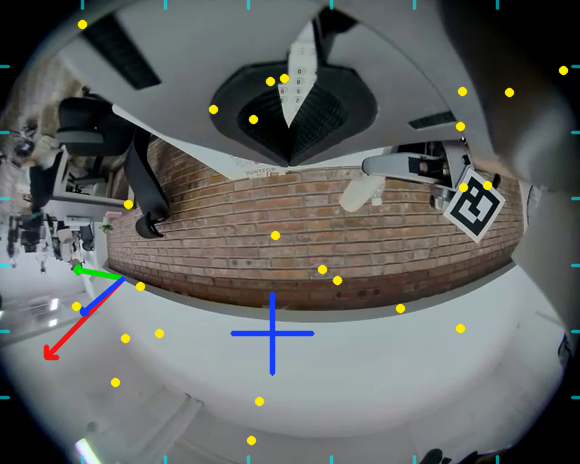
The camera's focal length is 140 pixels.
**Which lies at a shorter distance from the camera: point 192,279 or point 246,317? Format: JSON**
{"estimate": "point 246,317"}

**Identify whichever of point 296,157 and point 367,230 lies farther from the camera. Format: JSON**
{"estimate": "point 367,230"}

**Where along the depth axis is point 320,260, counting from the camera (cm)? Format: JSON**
{"estimate_cm": 62.5}

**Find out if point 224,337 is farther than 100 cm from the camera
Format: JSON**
{"estimate": false}

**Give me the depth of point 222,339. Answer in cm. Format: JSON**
{"estimate_cm": 57.3}

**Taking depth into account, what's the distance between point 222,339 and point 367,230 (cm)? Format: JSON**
{"estimate_cm": 92.1}

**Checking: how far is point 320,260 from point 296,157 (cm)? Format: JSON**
{"estimate_cm": 58.0}

